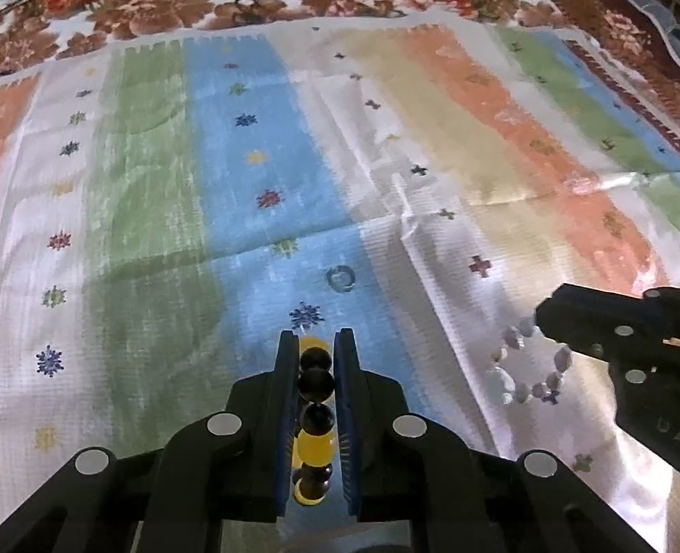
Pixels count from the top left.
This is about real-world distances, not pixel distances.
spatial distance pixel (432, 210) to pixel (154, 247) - 23.2 centimetres.
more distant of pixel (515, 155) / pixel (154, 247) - Pixel (515, 155).
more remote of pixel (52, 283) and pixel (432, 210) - Pixel (432, 210).
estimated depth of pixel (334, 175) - 37.4 centimetres.
